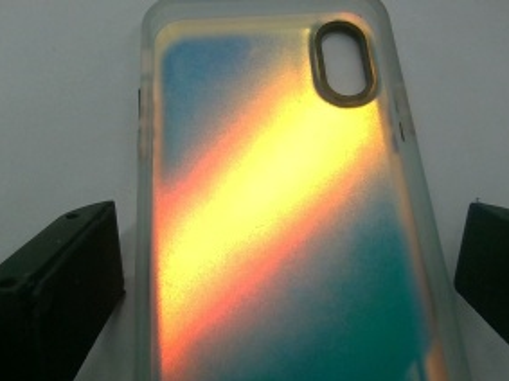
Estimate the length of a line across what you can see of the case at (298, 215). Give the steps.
Physical span ≈ 8.0 cm
Edges: (139, 215), (432, 215)
Span in the image = 432 - 139 = 293 px
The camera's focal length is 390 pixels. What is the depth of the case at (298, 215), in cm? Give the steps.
Distance = focal length * physical span / span in the image = 390 * 8.0 / 293 = 10.6 cm
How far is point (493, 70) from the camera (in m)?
0.124
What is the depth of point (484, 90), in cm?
12.2
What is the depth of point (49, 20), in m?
0.127
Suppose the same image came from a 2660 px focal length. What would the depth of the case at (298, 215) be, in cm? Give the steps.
Distance = focal length * physical span / span in the image = 2660 * 8.0 / 293 = 72.6 cm
